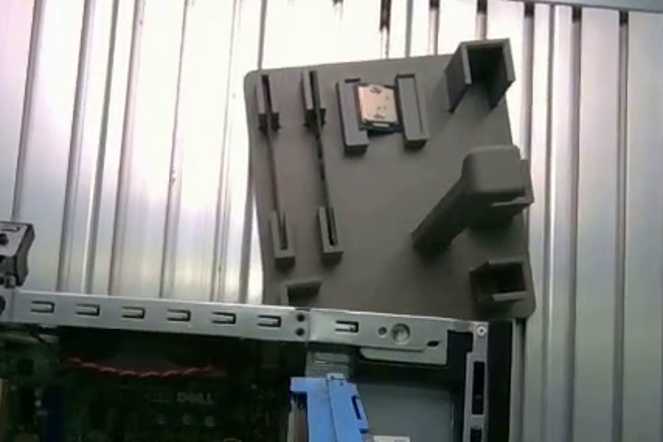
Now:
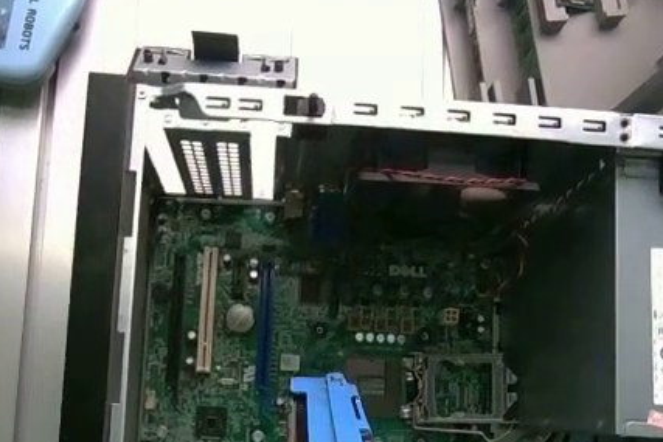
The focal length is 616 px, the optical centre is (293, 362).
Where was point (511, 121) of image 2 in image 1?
[185, 317]
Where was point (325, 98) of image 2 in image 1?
[5, 296]
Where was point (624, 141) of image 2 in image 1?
[300, 336]
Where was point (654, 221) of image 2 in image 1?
hidden
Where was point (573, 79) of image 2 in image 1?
[378, 200]
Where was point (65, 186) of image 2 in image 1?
out of view
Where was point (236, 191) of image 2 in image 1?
hidden
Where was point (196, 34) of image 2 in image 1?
out of view
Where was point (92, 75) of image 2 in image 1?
out of view
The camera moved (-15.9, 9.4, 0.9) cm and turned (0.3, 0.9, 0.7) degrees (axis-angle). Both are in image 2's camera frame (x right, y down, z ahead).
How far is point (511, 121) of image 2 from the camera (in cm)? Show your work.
In image 1: (185, 317)
Lens distortion: small
Corrected for the turn = (185, 317) rotated by (-0.3, -0.9, -0.7) degrees = (175, 322)
Shift in x = 175 − 511 = -336 px
Pixels from centre = 175 − 293 = -118 px
Depth = (focal length × move right − pixels from centre × move ahead) ÷ shift = (616 × (-15.9) − (-118) × 0.9) ÷ (-336) = (-9794.4 − (-106.2)) ÷ (-336) = -9688.2 ÷ (-336) = 28.8 cm
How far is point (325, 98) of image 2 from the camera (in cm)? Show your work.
In image 1: (5, 296)
Lens distortion: small
Corrected for the turn = (5, 296) rotated by (-0.3, -0.9, -0.7) degrees = (-7, 302)
Shift in x = -7 − 325 = -332 px
Pixels from centre = -7 − 293 = -300 px
Depth = (focal length × move right − pixels from centre × move ahead) ÷ shift = (616 × (-15.9) − (-300) × 0.9) ÷ (-332) = (-9794.4 − (-270)) ÷ (-332) = -9524.4 ÷ (-332) = 28.7 cm
